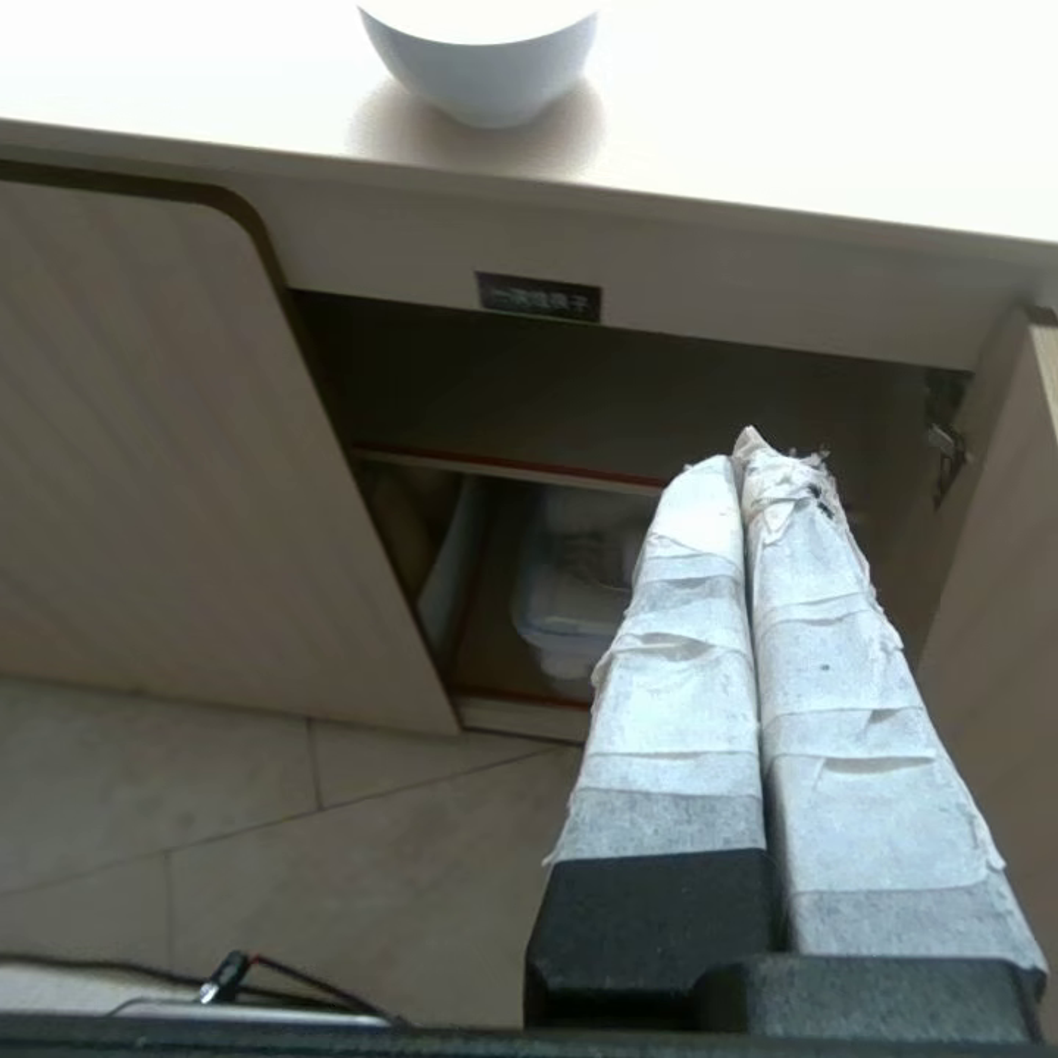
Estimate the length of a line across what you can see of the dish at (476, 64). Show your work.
Real size ≈ 8.5 cm
Opposite edges: (385, 64), (585, 64)
Size in the image = 585 - 385 = 200 px
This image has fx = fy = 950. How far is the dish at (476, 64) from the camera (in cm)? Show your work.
Depth = focal length * real size / size in the image = 950 * 8.5 / 200 = 40.4 cm
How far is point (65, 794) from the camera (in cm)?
119.4
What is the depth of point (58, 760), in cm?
121.5
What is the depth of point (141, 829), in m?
1.18
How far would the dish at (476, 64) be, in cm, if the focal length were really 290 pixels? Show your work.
Depth = focal length * real size / size in the image = 290 * 8.5 / 200 = 12.3 cm
